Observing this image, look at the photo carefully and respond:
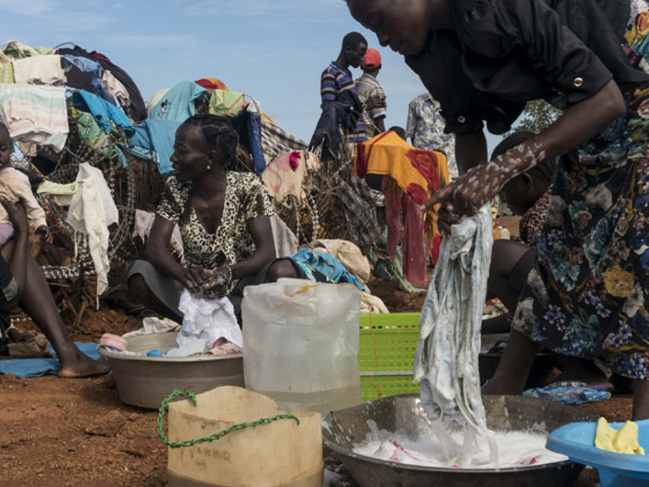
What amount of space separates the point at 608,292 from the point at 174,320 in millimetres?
2252

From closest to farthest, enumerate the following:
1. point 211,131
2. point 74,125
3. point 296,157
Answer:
point 211,131 → point 74,125 → point 296,157

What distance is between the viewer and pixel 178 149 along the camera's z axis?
3.80 meters

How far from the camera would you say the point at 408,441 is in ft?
7.44

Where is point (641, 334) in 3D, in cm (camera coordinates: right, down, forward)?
(89, 26, 227)

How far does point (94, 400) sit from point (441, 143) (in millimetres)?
4364

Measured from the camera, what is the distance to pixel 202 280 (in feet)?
11.6

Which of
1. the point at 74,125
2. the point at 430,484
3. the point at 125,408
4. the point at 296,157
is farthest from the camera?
the point at 296,157

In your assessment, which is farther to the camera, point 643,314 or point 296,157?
point 296,157

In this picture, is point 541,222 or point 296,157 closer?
point 541,222

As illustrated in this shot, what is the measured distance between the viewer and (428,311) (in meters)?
2.04

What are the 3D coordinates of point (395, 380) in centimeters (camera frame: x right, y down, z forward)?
(28, 54, 319)

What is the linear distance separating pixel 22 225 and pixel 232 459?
257cm

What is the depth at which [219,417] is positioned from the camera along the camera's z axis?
215 centimetres

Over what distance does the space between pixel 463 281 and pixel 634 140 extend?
68 cm

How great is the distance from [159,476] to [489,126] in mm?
1423

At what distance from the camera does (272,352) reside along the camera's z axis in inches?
106

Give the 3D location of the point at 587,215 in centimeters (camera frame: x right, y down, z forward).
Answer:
(78, -8, 239)

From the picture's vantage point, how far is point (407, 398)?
90.9 inches

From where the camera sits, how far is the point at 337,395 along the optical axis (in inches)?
107

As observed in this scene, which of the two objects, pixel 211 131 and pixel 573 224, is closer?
pixel 573 224

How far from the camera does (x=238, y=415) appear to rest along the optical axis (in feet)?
7.20

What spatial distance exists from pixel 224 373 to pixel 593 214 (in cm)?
147
